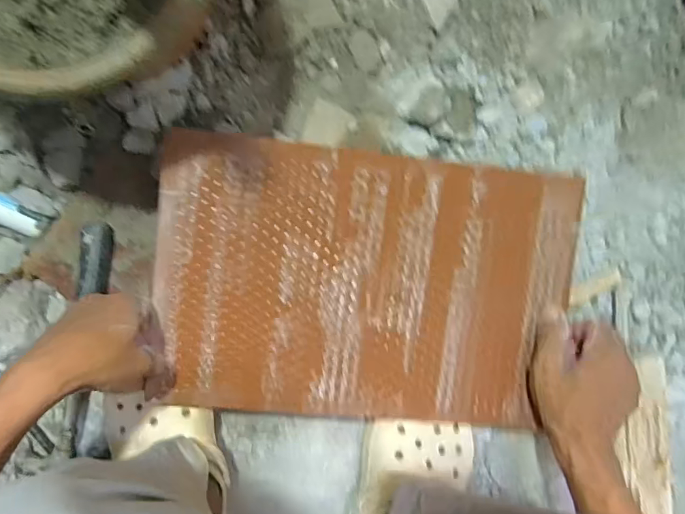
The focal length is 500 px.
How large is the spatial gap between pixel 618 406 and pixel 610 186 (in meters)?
0.227

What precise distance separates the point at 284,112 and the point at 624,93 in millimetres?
338

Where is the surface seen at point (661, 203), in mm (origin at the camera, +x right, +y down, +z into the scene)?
(319, -50, 579)

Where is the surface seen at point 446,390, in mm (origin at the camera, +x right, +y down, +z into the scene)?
(98, 132, 501)

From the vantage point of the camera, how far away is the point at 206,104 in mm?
518

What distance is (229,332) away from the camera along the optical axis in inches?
17.68

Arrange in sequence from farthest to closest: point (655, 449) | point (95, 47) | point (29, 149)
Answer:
1. point (655, 449)
2. point (29, 149)
3. point (95, 47)

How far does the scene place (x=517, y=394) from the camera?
1.697 feet

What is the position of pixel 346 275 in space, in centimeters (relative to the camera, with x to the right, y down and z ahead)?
(0.0, 1.9, 47.2)

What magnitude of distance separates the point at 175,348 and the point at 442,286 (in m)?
0.261

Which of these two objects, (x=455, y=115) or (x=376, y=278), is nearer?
(x=376, y=278)

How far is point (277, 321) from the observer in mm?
458

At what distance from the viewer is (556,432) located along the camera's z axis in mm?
467

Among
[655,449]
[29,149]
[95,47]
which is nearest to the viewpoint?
[95,47]

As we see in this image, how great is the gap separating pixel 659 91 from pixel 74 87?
1.778ft

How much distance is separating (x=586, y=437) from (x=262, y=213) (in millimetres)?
343

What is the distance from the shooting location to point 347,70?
1.787ft

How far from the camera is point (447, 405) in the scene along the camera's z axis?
50.0 centimetres

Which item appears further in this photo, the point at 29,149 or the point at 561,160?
the point at 561,160

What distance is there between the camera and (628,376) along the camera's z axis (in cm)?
49.3

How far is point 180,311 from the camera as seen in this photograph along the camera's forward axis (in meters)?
0.436

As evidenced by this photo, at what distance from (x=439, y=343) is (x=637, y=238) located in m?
0.249

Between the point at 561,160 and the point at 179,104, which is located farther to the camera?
the point at 561,160
